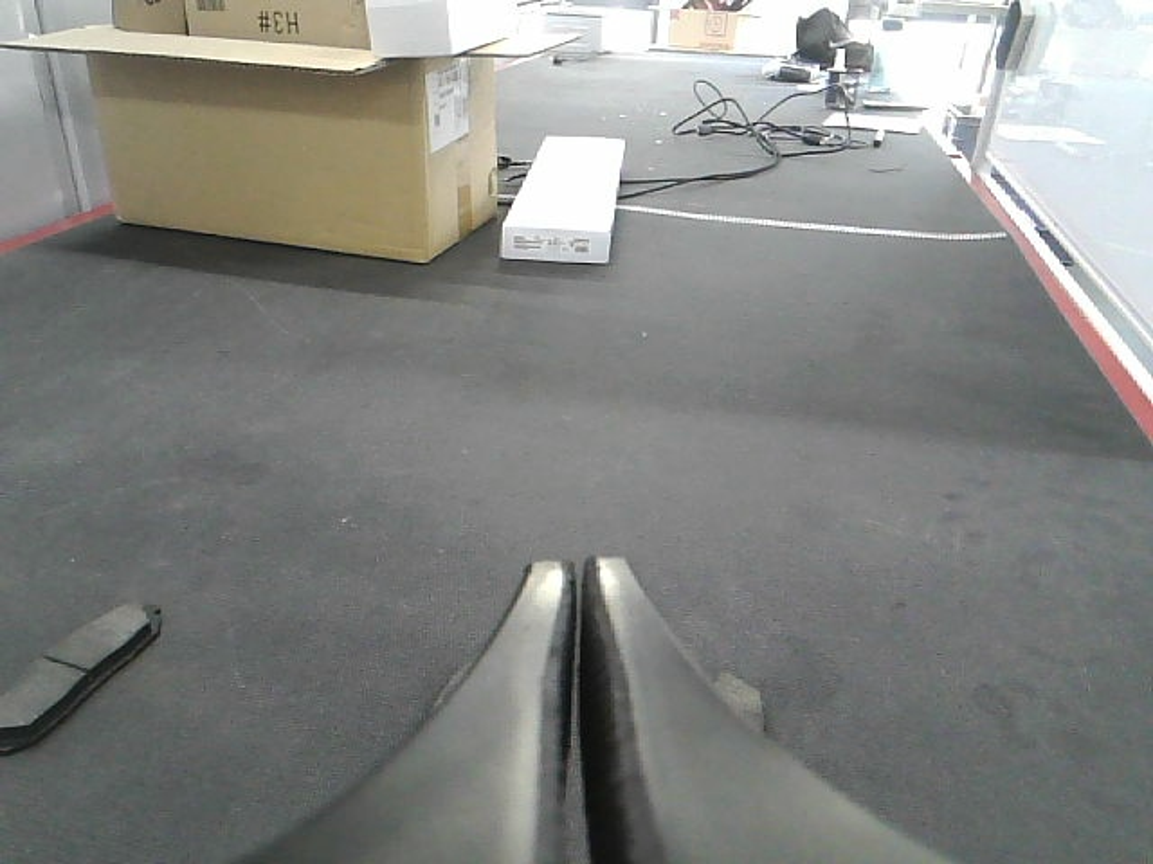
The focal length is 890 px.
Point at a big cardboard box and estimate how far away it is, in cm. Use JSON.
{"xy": [373, 162], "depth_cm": 105.7}
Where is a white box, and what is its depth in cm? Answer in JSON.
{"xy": [562, 215], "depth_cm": 114.7}
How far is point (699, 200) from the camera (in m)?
1.42
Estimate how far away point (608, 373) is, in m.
0.84
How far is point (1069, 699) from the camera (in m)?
0.49
